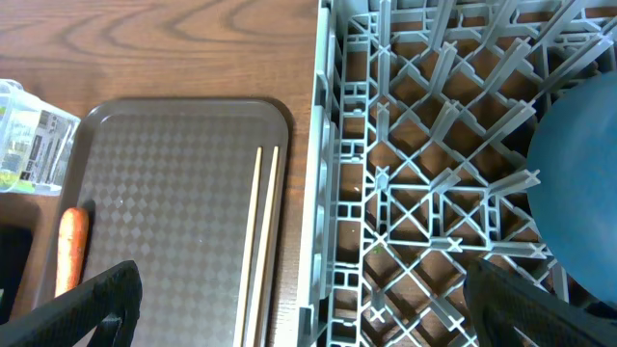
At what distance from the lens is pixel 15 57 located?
19.75 inches

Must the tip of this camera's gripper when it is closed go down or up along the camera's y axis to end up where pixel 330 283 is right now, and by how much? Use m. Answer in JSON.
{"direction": "down", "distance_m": 0.072}

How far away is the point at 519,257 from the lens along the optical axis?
28.2 cm

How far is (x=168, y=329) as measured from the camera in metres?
0.350

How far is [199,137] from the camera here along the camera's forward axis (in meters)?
0.393

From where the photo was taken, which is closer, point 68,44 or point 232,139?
point 232,139

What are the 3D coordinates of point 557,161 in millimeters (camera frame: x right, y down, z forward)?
(184, -8, 226)

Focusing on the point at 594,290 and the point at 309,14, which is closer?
the point at 594,290

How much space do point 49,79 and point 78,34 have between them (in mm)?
83

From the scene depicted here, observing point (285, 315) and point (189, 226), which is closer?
point (285, 315)

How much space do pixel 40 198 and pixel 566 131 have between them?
600 millimetres

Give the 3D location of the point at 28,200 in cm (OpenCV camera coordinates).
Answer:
(-38.8, 3.9, 43.4)

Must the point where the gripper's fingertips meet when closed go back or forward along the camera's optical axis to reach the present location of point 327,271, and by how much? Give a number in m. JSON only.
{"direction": "forward", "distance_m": 0.187}

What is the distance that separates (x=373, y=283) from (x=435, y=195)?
0.106 m

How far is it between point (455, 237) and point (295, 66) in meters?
0.264

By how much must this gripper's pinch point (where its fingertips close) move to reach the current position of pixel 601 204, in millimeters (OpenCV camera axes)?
(197, -13, 112)

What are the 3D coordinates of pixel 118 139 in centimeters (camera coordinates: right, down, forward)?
(-25.3, -4.4, 42.0)

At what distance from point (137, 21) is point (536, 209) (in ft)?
1.780

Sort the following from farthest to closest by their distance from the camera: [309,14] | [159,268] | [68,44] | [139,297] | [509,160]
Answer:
[68,44] > [309,14] > [159,268] > [509,160] > [139,297]

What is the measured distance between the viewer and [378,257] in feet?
1.031

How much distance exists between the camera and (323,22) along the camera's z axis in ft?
0.910

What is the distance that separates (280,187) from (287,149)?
0.046 metres

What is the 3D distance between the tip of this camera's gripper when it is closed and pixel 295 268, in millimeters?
249

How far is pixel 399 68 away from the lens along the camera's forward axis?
0.347 meters

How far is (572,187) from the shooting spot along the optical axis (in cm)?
21.7

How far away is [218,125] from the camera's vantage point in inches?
15.35

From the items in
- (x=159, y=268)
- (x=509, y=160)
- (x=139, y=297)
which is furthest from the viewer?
(x=159, y=268)
